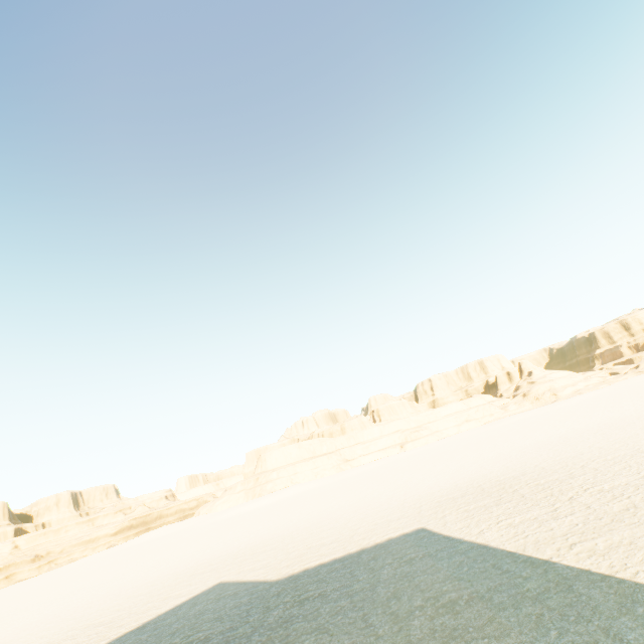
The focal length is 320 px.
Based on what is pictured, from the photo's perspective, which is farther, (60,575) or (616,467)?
(60,575)

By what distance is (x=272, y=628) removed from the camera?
920 cm

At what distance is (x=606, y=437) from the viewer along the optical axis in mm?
20688

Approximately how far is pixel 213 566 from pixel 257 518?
2075 centimetres

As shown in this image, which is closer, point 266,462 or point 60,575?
point 60,575

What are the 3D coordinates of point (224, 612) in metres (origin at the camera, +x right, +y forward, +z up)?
(-3.51, 11.64, -10.49)

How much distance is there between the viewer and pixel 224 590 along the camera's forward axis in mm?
14305

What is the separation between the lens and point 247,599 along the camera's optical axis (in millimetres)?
12250

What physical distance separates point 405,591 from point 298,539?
1295 cm

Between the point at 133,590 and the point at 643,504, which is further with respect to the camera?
the point at 133,590

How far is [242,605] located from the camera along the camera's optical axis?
1179 cm

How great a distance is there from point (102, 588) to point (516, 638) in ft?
105

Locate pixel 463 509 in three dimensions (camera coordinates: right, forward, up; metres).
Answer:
(6.52, 14.84, -8.65)

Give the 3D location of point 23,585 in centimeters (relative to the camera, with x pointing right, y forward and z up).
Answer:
(-4833, 5216, -4262)

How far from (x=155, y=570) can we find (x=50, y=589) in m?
21.2

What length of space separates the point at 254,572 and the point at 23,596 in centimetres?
4189

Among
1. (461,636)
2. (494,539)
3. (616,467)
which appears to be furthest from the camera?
(616,467)

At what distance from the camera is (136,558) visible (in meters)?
37.6

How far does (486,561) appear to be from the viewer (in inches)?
356

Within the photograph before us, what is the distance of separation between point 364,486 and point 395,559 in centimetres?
2700

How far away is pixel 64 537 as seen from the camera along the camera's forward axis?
2975 inches

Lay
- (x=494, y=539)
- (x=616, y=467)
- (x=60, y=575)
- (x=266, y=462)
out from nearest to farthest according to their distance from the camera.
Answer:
(x=494, y=539), (x=616, y=467), (x=60, y=575), (x=266, y=462)

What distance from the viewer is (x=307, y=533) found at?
20.7 m
